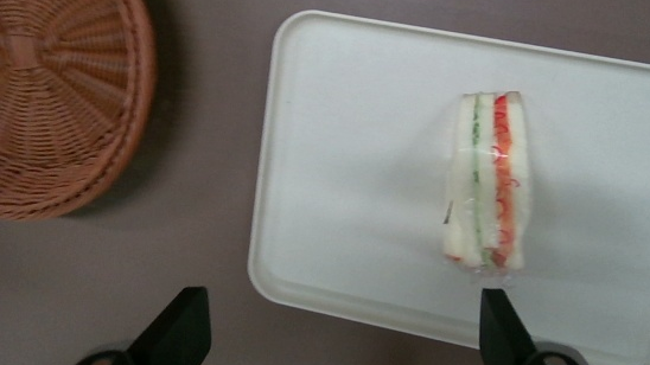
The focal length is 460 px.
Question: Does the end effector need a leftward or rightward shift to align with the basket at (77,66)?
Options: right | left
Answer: left

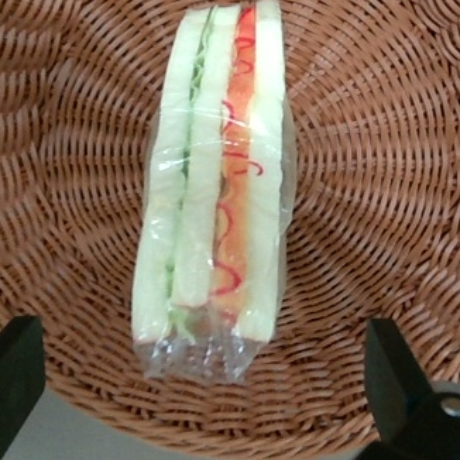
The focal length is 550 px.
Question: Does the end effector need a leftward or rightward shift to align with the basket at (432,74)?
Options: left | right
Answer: right

